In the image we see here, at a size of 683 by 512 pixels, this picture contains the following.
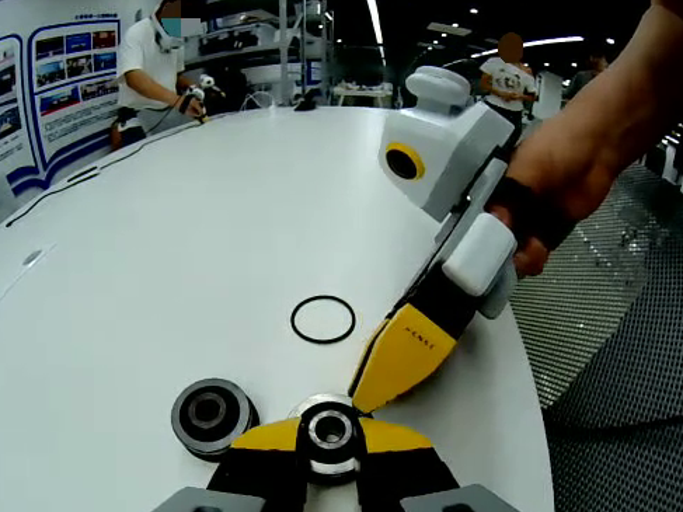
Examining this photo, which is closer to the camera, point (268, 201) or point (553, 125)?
point (553, 125)

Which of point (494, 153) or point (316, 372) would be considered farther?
point (316, 372)

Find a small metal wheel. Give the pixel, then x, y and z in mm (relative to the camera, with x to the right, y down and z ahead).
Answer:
[330, 431], at (-4, 78, 116)

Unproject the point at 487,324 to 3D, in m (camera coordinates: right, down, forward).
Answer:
(0.107, 0.048, 0.193)

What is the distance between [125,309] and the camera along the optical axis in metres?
0.194

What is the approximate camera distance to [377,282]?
0.760ft

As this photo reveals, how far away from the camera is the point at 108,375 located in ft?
0.462

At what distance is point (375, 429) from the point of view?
0.097 meters

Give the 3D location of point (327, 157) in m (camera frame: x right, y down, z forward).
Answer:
(-0.025, -0.185, 0.537)

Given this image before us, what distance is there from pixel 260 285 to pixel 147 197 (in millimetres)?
332

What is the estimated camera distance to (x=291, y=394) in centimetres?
14.8

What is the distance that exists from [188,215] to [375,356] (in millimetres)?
312

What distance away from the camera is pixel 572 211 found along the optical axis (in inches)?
5.78

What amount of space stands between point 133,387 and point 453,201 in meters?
0.230

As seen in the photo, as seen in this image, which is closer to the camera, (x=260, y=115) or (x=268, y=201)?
(x=268, y=201)

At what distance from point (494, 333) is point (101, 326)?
0.302 metres

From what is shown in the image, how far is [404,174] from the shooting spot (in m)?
0.178

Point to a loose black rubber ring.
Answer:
[324,317]

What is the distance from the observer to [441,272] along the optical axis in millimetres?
123
